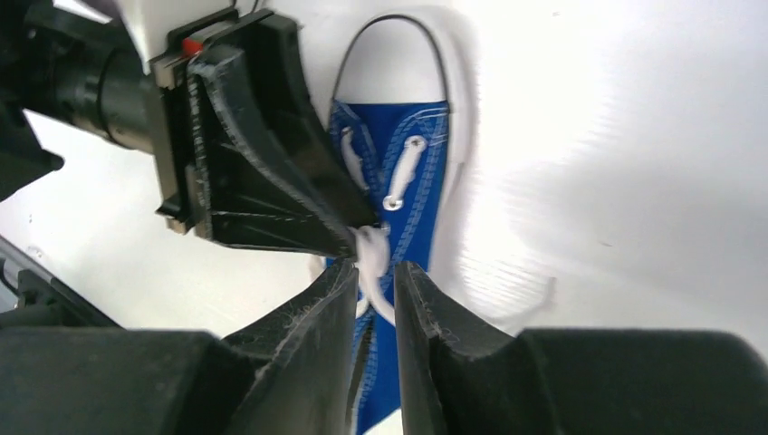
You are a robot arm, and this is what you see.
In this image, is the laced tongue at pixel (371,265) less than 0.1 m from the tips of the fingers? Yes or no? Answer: yes
